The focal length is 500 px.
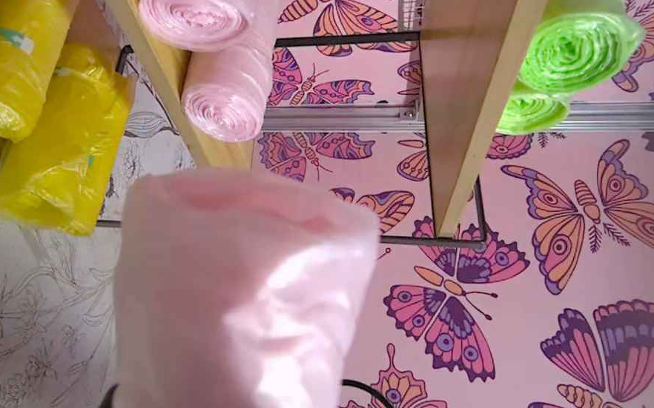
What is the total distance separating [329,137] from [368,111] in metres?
0.089

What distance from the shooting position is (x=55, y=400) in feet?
1.475

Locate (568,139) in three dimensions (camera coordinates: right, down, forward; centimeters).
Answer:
(40.3, -11.3, 97.1)

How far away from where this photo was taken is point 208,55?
10.64 inches

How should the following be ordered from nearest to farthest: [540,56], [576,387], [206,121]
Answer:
1. [540,56]
2. [206,121]
3. [576,387]

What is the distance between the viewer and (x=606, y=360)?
2.772 feet

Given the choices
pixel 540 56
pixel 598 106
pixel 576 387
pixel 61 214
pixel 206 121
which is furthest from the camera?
pixel 598 106

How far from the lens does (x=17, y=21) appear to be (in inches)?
11.66

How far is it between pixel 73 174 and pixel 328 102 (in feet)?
2.214

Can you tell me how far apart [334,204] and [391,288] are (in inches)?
32.41

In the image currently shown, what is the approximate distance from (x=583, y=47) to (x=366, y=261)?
0.708 ft

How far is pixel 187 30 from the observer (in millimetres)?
229

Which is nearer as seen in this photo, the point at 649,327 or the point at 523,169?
the point at 649,327

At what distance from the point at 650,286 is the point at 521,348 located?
0.688 ft

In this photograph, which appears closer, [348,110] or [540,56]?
[540,56]

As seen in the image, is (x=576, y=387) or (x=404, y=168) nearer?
(x=576, y=387)

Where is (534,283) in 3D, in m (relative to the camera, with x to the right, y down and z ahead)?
(0.306, 0.108, 0.885)

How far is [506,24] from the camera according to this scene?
0.731ft

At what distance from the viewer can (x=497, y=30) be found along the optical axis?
239 mm

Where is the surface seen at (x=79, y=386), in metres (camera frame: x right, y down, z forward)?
(-0.254, 0.175, 0.494)

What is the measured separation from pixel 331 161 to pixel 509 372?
0.416 meters

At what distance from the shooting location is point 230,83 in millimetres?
266

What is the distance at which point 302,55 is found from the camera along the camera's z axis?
0.849 metres
